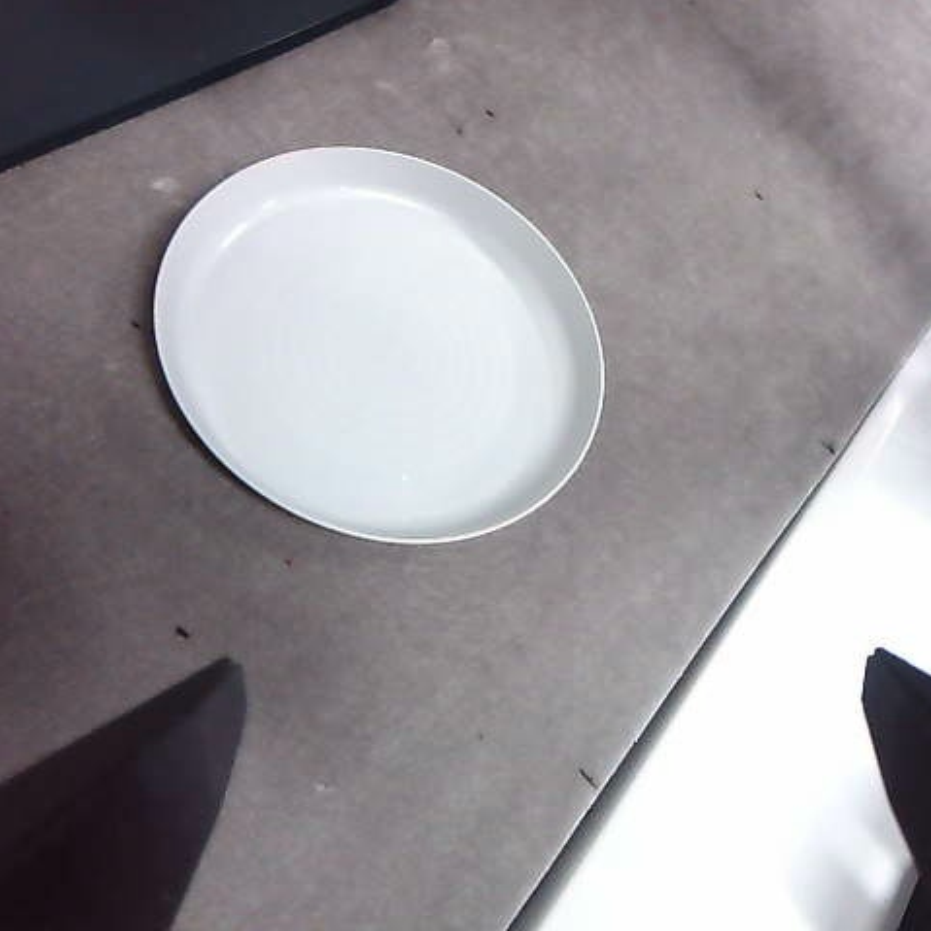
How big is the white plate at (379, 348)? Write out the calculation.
Physical size ≈ 19.0 cm
Edge pixels: (171, 241), (586, 449)
Apparent size = √((586 − 171)² + (449 − 241)²) = 464 px
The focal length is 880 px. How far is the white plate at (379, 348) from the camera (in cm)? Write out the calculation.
Depth = focal length × physical size ÷ apparent size = 880 × 19.0 ÷ 464 = 36.0 cm
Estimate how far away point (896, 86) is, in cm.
63.4
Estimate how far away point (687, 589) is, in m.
0.398
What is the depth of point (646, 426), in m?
0.426
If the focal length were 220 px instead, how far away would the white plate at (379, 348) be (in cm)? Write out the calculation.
Depth = focal length × physical size ÷ apparent size = 220 × 19.0 ÷ 464 = 9.0 cm
